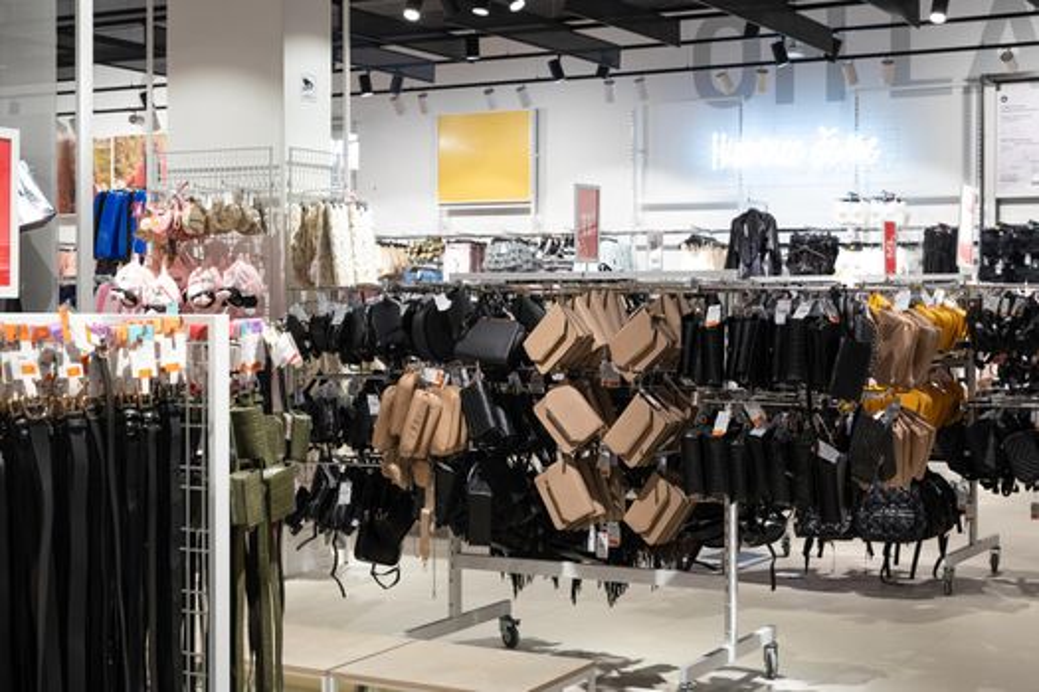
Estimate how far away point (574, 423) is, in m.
6.500
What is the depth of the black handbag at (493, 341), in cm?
671.1
